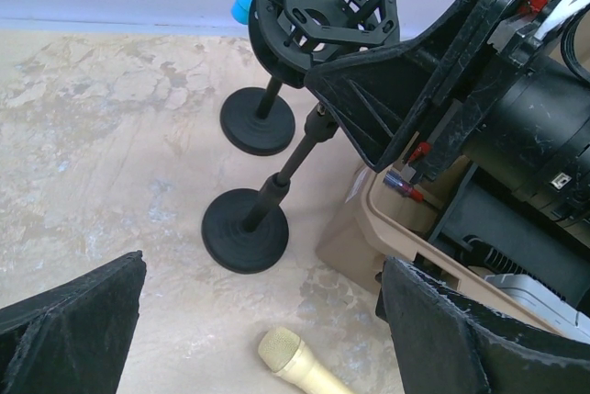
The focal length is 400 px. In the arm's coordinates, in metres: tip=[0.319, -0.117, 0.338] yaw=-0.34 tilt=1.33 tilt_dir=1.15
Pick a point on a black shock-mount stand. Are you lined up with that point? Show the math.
Black shock-mount stand: pixel (312, 27)
Where the gripper would land, going straight down: (185, 352)
Offset right in the picture ≈ 0.032 m
Offset up in the picture ≈ 0.159 m
Picture right, in the arm's axes = (cos(yaw), sin(yaw)) = (cos(-0.34), sin(-0.34)) = (0.943, -0.333)
Picture up, in the arm's axes = (-sin(yaw), cos(yaw)) = (0.333, 0.943)
Move = offset right × picture right + offset up × picture up = 0.032 × (0.943, -0.333) + 0.159 × (0.333, 0.943) = (0.083, 0.139) m
New position = tip + move = (0.319, -0.117) + (0.083, 0.139) = (0.402, 0.022) m
Length of the move = √(0.083² + 0.139²) = 0.162 m
Lined up (within 0.02 m)? 0.162 ≥ 0.02, so no
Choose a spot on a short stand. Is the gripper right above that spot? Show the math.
Short stand: pixel (255, 114)
Where the gripper would land, going straight down: (185, 352)
Offset right in the picture ≈ 0.059 m
Offset up in the picture ≈ 0.315 m
Picture right, in the arm's axes = (cos(yaw), sin(yaw)) = (cos(-0.34), sin(-0.34)) = (0.943, -0.333)
Picture up, in the arm's axes = (-sin(yaw), cos(yaw)) = (0.333, 0.943)
Move = offset right × picture right + offset up × picture up = 0.059 × (0.943, -0.333) + 0.315 × (0.333, 0.943) = (0.161, 0.277) m
New position = tip + move = (0.319, -0.117) + (0.161, 0.277) = (0.480, 0.160) m
Length of the move = √(0.161² + 0.277²) = 0.320 m
Lined up (within 0.02 m)? 0.320 ≥ 0.02, so no
